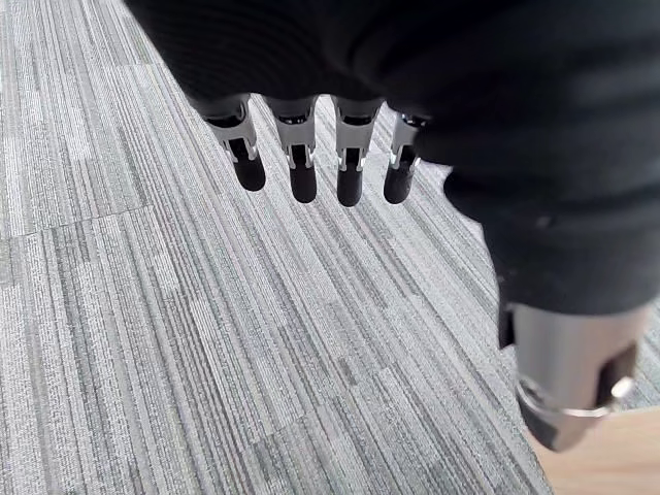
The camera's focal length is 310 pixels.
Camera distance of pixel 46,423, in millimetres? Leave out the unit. 409
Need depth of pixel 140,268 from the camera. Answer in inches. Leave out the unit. 21.4
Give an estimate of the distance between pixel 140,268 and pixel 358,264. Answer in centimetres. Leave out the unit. 39.6
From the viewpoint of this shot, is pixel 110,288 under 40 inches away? yes
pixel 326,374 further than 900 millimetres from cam no
